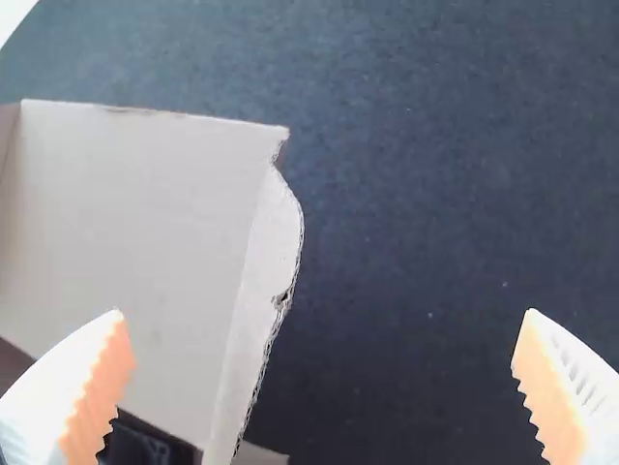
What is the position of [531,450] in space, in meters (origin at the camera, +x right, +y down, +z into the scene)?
(0.114, 0.110, 0.241)

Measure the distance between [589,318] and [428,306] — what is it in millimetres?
96

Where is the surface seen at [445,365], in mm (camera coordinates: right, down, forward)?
(68, 65, 271)

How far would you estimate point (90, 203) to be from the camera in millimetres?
216

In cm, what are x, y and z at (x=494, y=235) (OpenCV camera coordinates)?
(10.3, -0.5, 29.4)

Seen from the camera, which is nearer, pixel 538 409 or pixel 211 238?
pixel 538 409

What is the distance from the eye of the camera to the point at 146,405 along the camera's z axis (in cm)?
19.5

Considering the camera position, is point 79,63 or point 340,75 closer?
point 340,75

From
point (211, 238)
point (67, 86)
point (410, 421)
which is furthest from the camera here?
point (67, 86)

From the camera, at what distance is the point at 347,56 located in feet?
1.217

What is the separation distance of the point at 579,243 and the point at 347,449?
0.583ft

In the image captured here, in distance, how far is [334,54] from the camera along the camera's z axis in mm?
375

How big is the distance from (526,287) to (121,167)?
219 mm

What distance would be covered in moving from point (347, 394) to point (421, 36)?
261mm

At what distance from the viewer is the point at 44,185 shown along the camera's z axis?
0.743ft

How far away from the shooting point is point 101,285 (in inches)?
8.22

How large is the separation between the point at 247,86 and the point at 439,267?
0.196m

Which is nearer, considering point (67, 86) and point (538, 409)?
point (538, 409)

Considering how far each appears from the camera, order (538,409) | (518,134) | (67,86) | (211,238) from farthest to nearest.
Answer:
(67,86)
(518,134)
(211,238)
(538,409)

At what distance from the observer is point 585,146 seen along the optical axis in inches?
11.99

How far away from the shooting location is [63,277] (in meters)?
0.217

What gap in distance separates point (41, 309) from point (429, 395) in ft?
0.663

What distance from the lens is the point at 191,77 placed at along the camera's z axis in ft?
1.297
